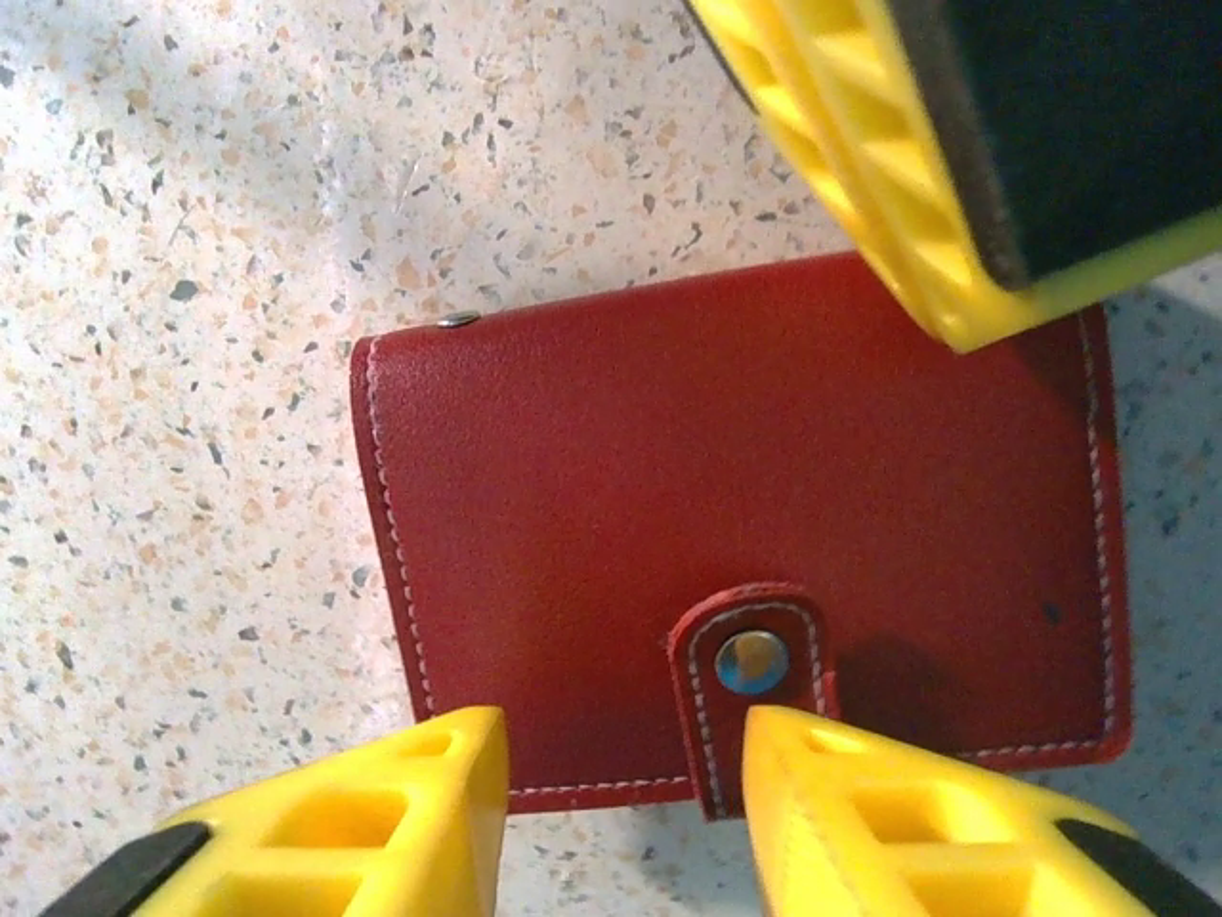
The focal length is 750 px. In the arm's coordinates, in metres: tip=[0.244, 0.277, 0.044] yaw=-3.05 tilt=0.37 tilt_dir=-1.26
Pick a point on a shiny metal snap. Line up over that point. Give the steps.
Shiny metal snap: pixel (749, 661)
Where the gripper would land: (633, 693)
Offset right in the picture ≈ 0.017 m
Offset up in the picture ≈ 0.007 m
Picture right, in the arm's axes = (cos(yaw), sin(yaw)) = (cos(-3.05), sin(-3.05)) = (-0.996, -0.091)
Picture up, in the arm's axes = (-sin(yaw), cos(yaw)) = (0.091, -0.996)
Move = offset right × picture right + offset up × picture up = 0.017 × (-0.996, -0.091) + 0.007 × (0.091, -0.996) = (-0.016, -0.009) m
New position = tip + move = (0.244, 0.277) + (-0.016, -0.009) = (0.228, 0.268) m
Distance to move = √((-0.016)² + (-0.009)²) = 0.018 m
Lined up already (within 0.02 m)? 0.018 < 0.02, so yes
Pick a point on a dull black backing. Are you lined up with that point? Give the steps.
Dull black backing: pixel (1070, 115)
Where the gripper would land: (633, 693)
Offset right in the picture ≈ 0.031 m
Offset up in the picture ≈ 0.059 m
Picture right, in the arm's axes = (cos(yaw), sin(yaw)) = (cos(-3.05), sin(-3.05)) = (-0.996, -0.091)
Picture up, in the arm's axes = (-sin(yaw), cos(yaw)) = (0.091, -0.996)
Move = offset right × picture right + offset up × picture up = 0.031 × (-0.996, -0.091) + 0.059 × (0.091, -0.996) = (-0.026, -0.062) m
New position = tip + move = (0.244, 0.277) + (-0.026, -0.062) = (0.218, 0.215) m
Distance to move = √((-0.026)² + (-0.062)²) = 0.067 m
Lined up (within 0.02 m)? 0.067 ≥ 0.02, so no
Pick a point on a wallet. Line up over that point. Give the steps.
Wallet: pixel (726, 518)
Where the gripper would land: (633, 693)
Offset right in the picture ≈ 0.014 m
Offset up in the picture ≈ 0.027 m
Picture right, in the arm's axes = (cos(yaw), sin(yaw)) = (cos(-3.05), sin(-3.05)) = (-0.996, -0.091)
Picture up, in the arm's axes = (-sin(yaw), cos(yaw)) = (0.091, -0.996)
Move = offset right × picture right + offset up × picture up = 0.014 × (-0.996, -0.091) + 0.027 × (0.091, -0.996) = (-0.011, -0.028) m
New position = tip + move = (0.244, 0.277) + (-0.011, -0.028) = (0.233, 0.249) m
Distance to move = √((-0.011)² + (-0.028)²) = 0.030 m
Lined up already (within 0.02 m)? 0.030 ≥ 0.02, so no
